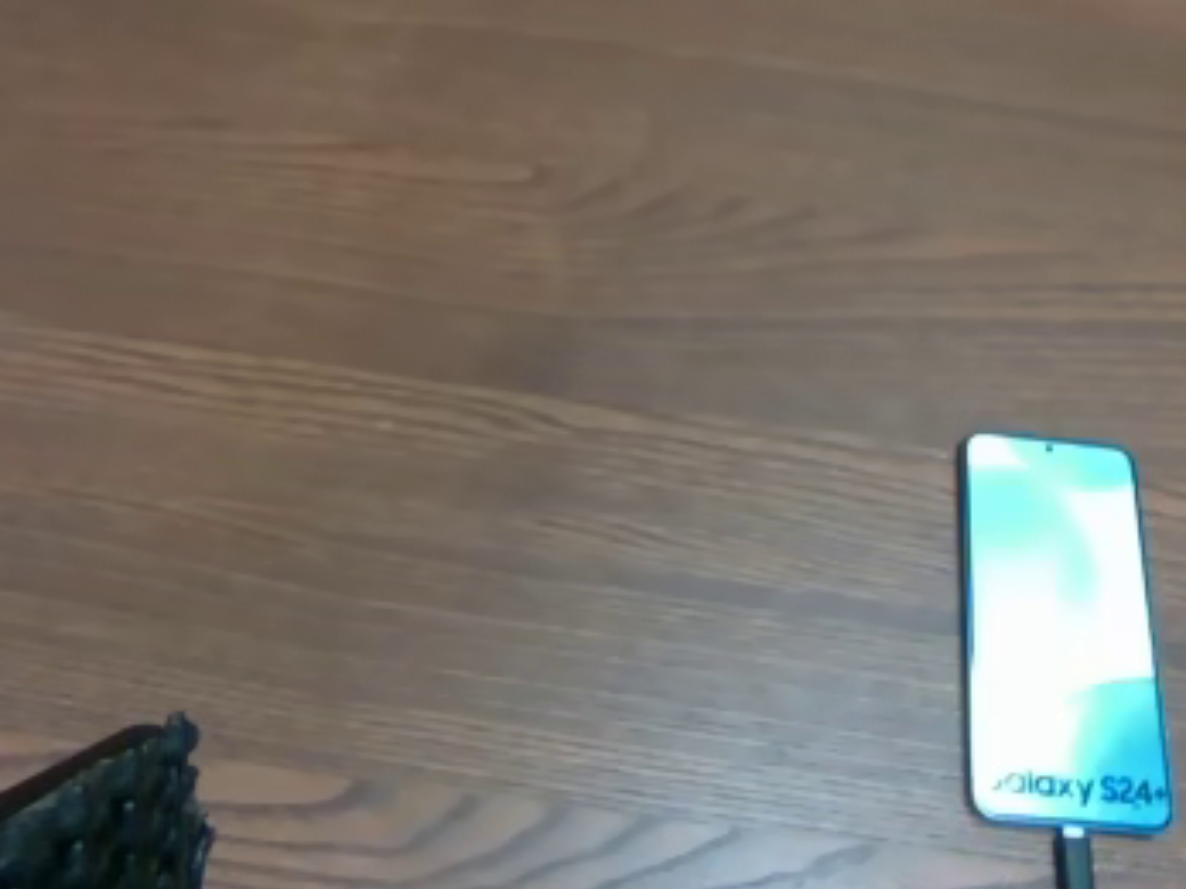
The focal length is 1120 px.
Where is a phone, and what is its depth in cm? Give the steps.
Location: (1064, 726)
Edge pixels: (1059, 443), (1071, 826)
Size in pixels = √((1071 - 1059)² + (826 - 443)²) = 383 px
True size ≈ 15.4 cm
Distance from the camera = focal length × true size / size in pixels = 1120 × 15.4 / 383 = 45.0 cm
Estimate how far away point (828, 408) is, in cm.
48.1
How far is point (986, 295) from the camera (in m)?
0.520
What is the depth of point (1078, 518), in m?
0.460
